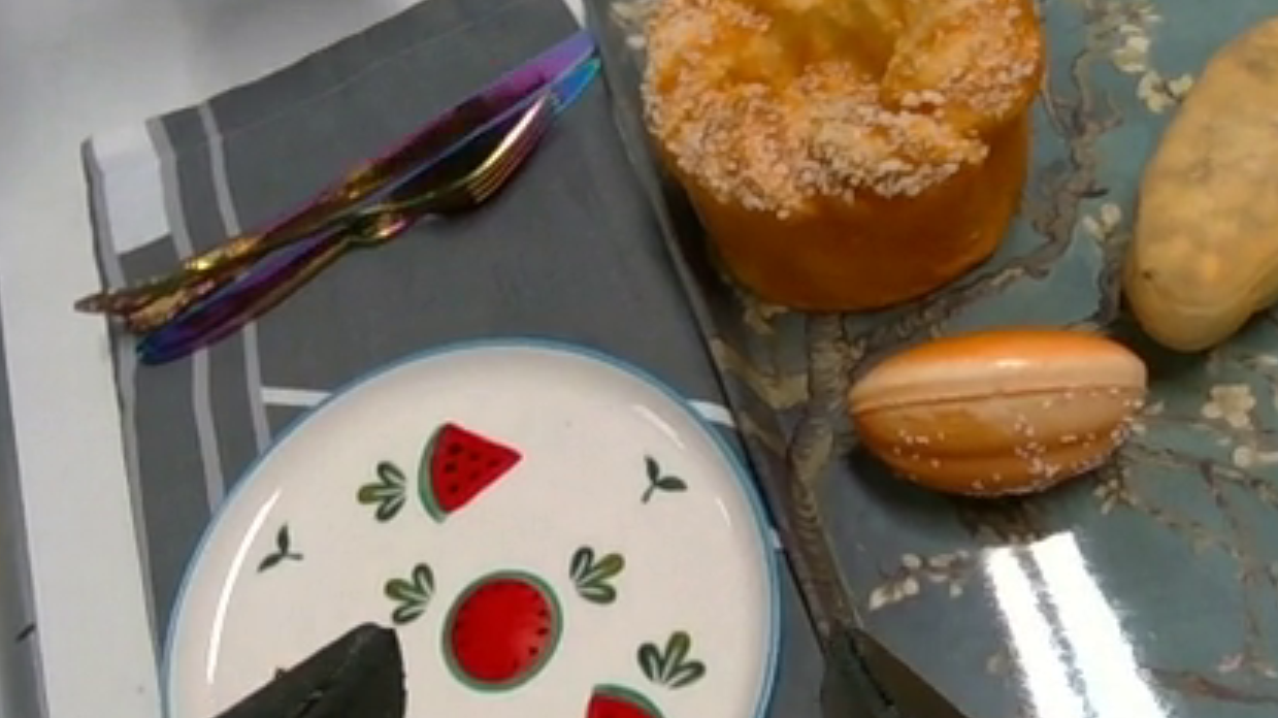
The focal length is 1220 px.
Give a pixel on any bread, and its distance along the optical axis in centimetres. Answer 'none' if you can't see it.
(1251, 181), 35 centimetres
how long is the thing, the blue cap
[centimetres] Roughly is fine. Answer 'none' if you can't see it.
none
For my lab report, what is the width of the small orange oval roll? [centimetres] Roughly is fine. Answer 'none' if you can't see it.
5 centimetres
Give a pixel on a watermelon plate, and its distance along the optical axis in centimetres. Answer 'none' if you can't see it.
(478, 645), 39 centimetres
